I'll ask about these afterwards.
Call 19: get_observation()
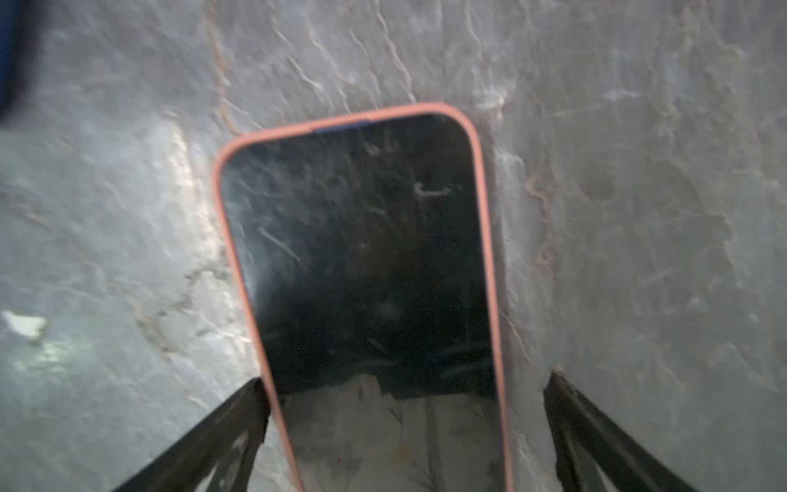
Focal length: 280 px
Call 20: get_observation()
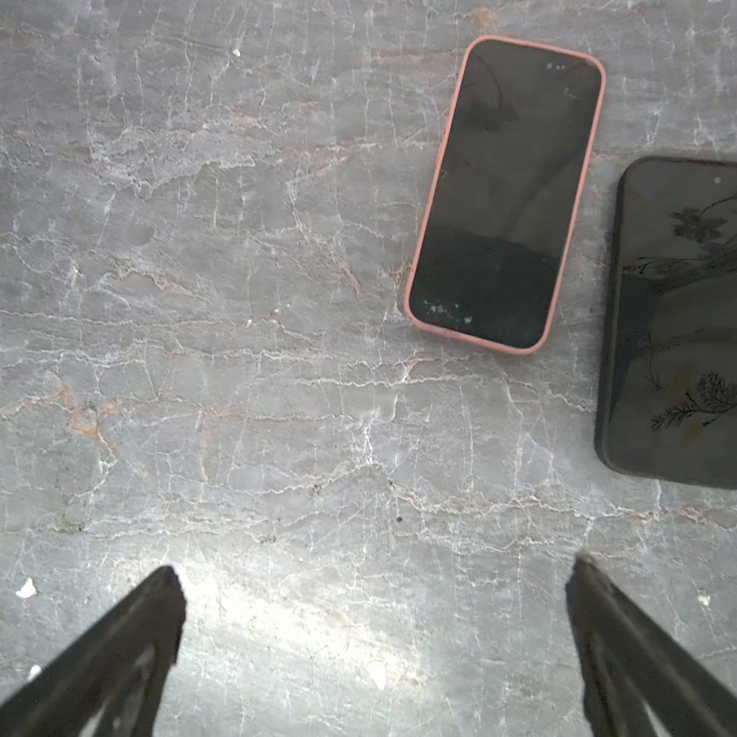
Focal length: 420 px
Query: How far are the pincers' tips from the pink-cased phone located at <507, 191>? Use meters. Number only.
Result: 0.191
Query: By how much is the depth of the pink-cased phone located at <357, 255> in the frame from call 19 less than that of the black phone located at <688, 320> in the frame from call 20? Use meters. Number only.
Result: 0.123
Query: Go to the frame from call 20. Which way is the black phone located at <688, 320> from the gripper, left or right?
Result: right
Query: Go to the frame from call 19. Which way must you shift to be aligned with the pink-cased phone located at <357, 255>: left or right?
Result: left
